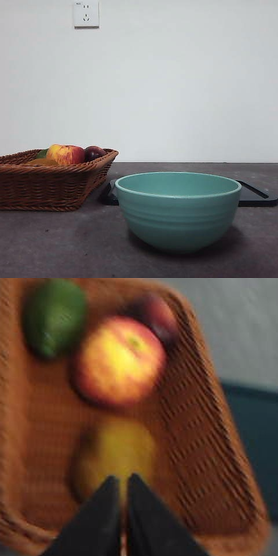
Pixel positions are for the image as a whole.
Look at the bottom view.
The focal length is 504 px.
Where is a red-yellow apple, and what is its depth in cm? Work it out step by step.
Pixel: (118, 361)
Edge pixels: (99, 404), (140, 323)
Size in the image = √((140 - 99)² + (404 - 323)²) = 91 px
Real size ≈ 7.5 cm
Distance = focal length · real size / size in the image = 504 · 7.5 / 91 = 41.5 cm
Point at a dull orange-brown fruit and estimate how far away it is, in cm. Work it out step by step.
Pixel: (114, 448)
Edge pixels: (73, 458), (155, 458)
Size in the image = 155 - 73 = 82 px
Real size ≈ 5.8 cm
Distance = focal length · real size / size in the image = 504 · 5.8 / 82 = 35.6 cm
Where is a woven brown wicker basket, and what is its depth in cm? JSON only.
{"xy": [10, 435], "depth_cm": 32.7}
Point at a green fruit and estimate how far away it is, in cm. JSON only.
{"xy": [53, 316], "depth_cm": 42.1}
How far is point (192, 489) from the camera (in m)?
0.400
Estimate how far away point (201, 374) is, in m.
0.447
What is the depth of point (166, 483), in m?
0.411
